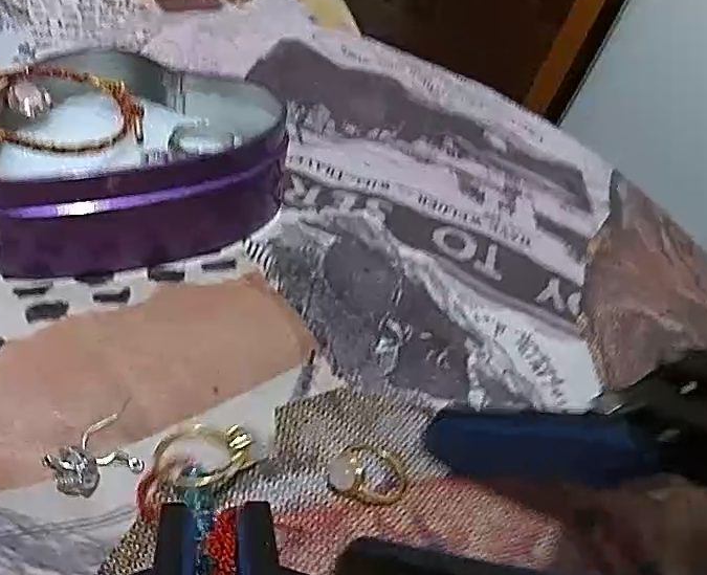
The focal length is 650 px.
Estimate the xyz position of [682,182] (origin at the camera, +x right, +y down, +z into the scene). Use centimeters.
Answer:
(62.6, -20.7, 109.1)

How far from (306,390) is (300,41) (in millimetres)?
221

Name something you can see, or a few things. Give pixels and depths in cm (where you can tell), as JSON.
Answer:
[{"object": "open purple heart-shaped tin", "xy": [135, 196], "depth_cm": 16.5}, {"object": "red-and-gold bracelet", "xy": [51, 107]}, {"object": "red beaded cord", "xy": [219, 562]}]

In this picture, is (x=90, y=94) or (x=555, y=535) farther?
(x=90, y=94)

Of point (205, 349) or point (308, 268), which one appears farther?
point (308, 268)

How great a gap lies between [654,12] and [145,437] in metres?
1.219

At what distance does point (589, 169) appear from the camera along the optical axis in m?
0.326

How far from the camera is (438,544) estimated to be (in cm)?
14.7

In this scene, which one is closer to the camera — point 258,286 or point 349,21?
point 258,286

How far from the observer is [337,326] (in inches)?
7.25

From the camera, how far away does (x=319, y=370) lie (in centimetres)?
17.4

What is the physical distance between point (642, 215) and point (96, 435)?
286 mm

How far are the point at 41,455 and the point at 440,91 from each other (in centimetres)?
27.2

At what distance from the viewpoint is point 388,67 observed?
333mm

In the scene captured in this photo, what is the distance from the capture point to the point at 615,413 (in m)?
0.146

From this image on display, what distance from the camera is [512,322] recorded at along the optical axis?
206 millimetres

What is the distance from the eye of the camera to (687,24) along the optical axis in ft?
3.254

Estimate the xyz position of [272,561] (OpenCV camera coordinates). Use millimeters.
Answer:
(-12, 43, 94)
